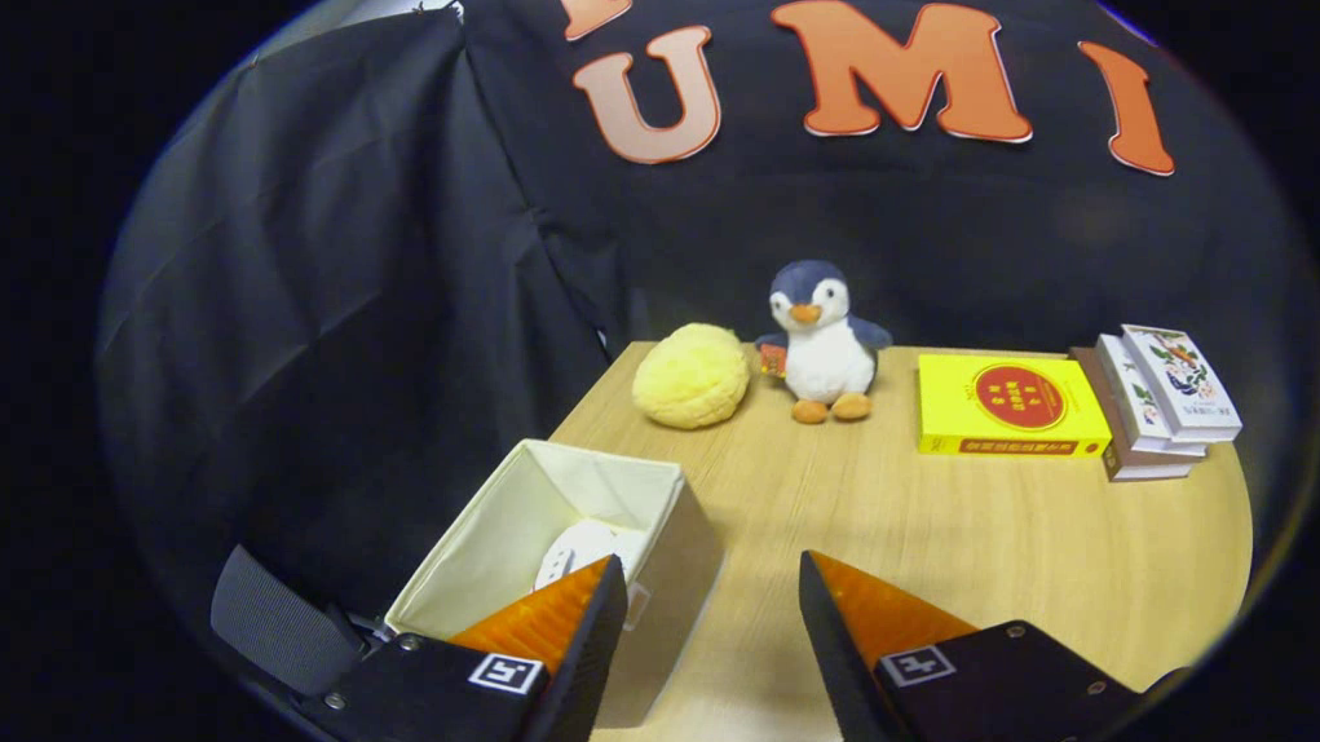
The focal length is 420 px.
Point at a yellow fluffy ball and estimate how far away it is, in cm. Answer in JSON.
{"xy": [693, 375], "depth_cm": 54.8}
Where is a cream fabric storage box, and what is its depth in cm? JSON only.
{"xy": [653, 555], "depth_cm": 27.1}
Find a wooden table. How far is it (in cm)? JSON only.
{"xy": [976, 539], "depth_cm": 34.4}
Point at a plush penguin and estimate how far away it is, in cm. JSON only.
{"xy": [821, 344], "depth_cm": 52.3}
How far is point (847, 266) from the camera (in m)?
0.69
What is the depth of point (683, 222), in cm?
79.9
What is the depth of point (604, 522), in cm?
43.8
